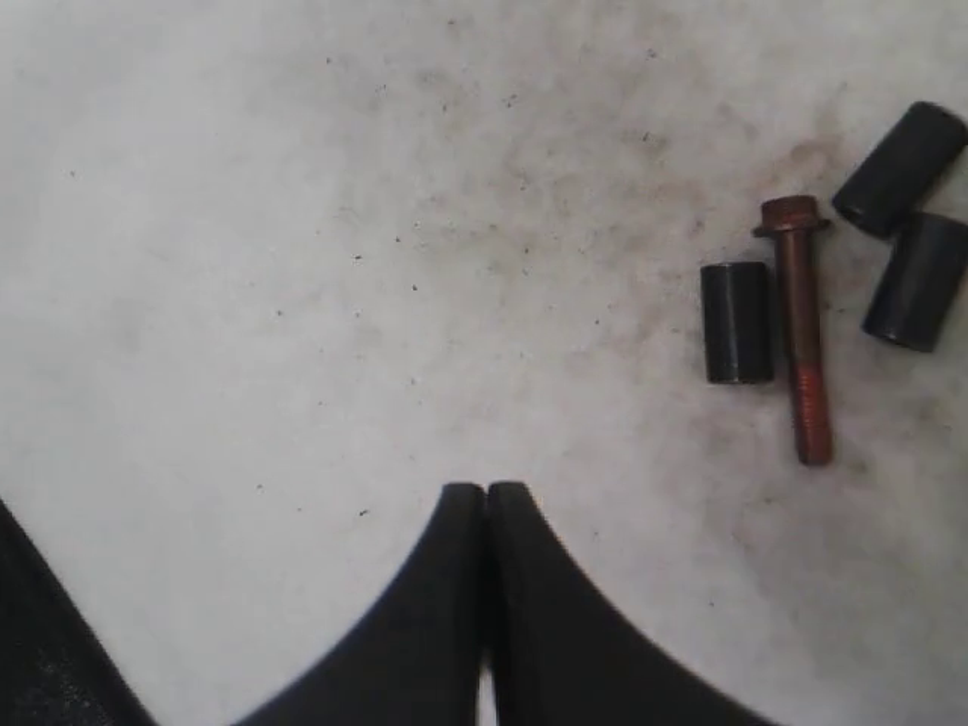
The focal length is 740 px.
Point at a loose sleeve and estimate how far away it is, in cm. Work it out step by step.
Location: (738, 321)
Endpoints: (735, 262), (738, 383)
Size in pixels = √((738 - 735)² + (383 - 262)²) = 121 px
True size ≈ 3.4 cm
Depth = focal length × true size / size in pixels = 740 × 3.4 / 121 = 20.8 cm
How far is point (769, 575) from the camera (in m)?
0.215
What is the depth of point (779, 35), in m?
0.220
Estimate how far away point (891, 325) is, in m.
0.194
